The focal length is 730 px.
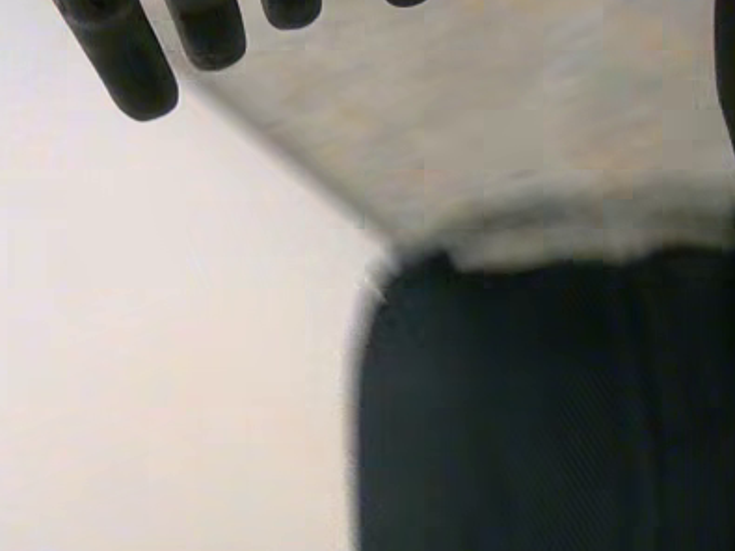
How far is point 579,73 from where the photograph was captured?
56.1cm

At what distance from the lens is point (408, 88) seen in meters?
0.633

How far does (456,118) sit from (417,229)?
10.4 centimetres

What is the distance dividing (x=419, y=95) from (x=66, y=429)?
0.382 meters

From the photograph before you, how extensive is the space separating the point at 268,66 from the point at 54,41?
20.5 cm

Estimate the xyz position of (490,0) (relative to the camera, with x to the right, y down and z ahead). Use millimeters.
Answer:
(101, -225, 586)

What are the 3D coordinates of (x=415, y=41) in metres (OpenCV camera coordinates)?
(0.042, -0.201, 0.623)

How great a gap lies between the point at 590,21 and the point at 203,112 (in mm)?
362

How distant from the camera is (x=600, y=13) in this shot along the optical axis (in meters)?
0.546

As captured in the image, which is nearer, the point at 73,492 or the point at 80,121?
the point at 73,492

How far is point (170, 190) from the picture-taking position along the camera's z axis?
635 millimetres

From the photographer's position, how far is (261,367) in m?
0.564

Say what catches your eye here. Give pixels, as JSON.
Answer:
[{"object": "dark cloth", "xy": [555, 464]}]

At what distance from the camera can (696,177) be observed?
0.531 meters

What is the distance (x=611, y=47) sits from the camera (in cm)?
54.6

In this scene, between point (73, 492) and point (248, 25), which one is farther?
point (248, 25)

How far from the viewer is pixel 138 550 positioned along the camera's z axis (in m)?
0.512
